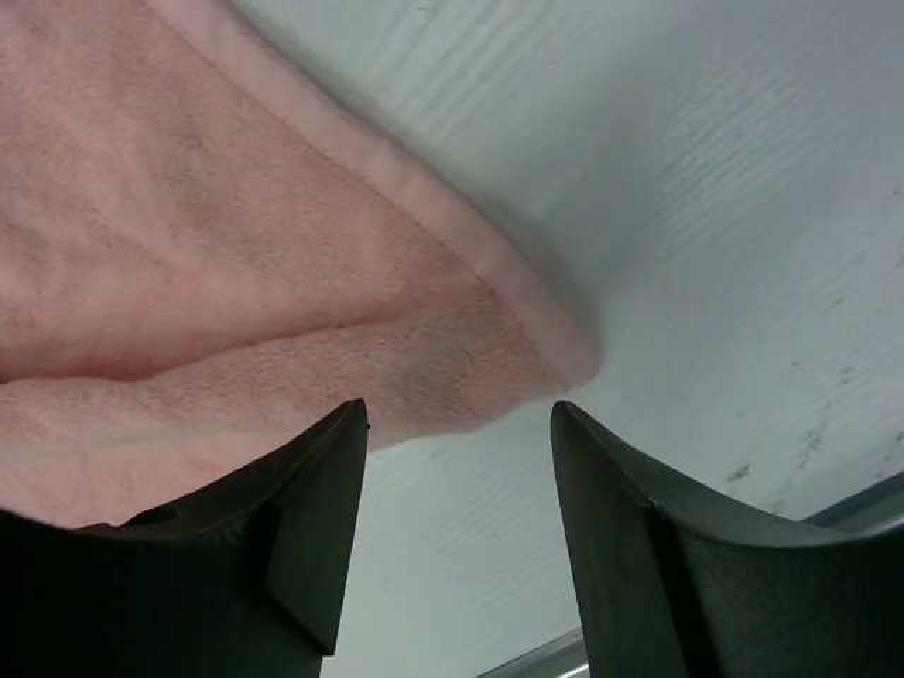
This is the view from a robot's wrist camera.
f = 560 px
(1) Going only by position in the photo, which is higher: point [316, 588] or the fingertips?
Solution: The fingertips.
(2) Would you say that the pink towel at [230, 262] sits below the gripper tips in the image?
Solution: No.
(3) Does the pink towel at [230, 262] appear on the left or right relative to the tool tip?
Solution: Left.
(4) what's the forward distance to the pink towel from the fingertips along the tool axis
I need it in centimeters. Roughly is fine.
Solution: About 6 centimeters.
